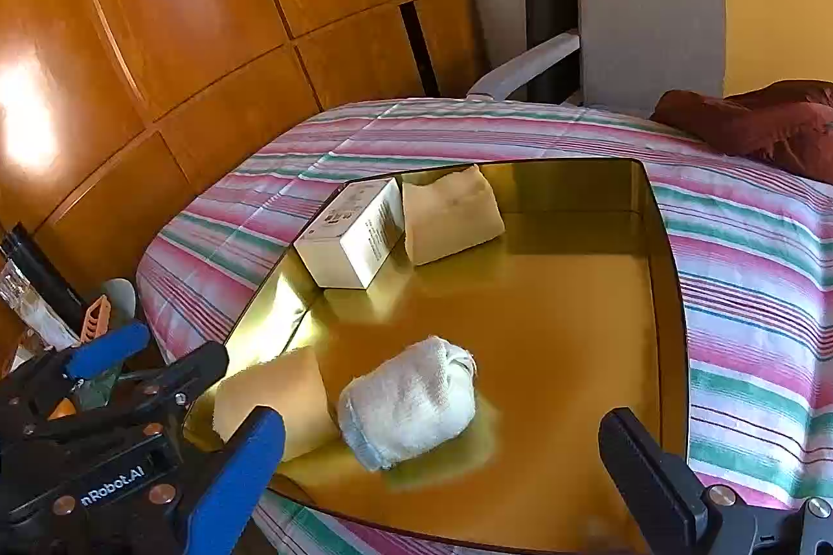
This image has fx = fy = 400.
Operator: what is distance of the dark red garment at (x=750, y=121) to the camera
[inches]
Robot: The camera is 10.7 in from the dark red garment at (x=750, y=121).
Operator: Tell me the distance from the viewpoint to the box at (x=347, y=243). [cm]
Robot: Looks like 28.9 cm.
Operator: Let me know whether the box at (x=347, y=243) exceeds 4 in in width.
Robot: No
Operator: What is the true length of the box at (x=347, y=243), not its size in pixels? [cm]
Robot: Best guess, 10.9 cm.
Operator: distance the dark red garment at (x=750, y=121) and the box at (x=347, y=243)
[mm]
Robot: Just about 394 mm.
